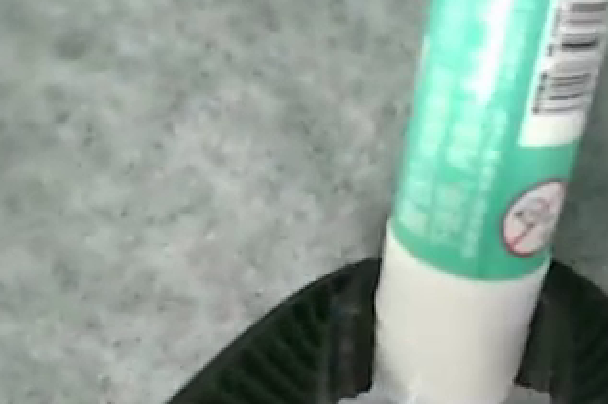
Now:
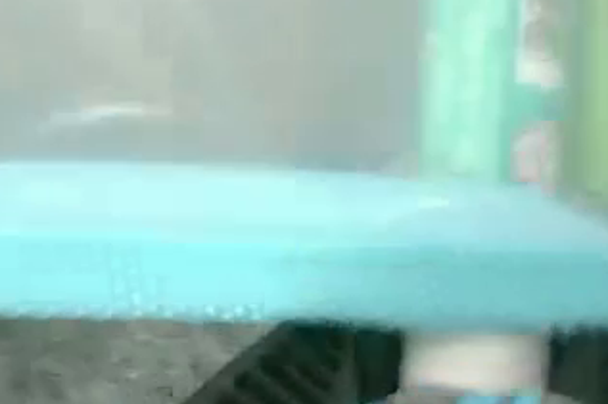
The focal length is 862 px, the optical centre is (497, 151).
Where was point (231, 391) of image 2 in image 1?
on the gripper
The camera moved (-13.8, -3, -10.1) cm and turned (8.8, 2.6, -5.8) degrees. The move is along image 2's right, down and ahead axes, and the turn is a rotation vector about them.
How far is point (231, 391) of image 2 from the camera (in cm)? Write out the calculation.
Same point in image 1: it moves with the camera, so can't triangulate
Depth by eye ≈ 9.6 cm
